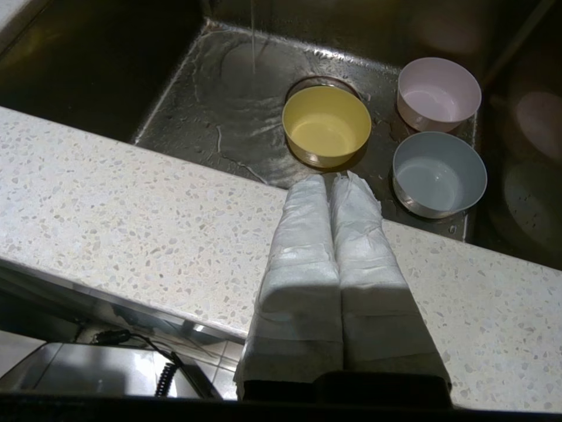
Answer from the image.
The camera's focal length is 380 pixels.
The distance separating the spot at <516, 19> and the yellow bowl seen at <326, 126> is roughly 29 centimeters.
The distance from the camera to the spot at <492, 20> is 51 centimeters.
The distance from the camera to the yellow bowl seen at <326, 126> is 56 centimeters.
Looking through the camera, the spot at <189, 53> is about 63 centimeters away.
The camera is separated from the spot at <345, 50> by 62 centimeters.
Seen from the camera, the spot at <516, 19> lies at a depth of 49 centimeters.
The spot at <227, 101> has a depth from the camera of 59 centimeters.
The spot at <274, 173> sits 53 centimeters from the camera.
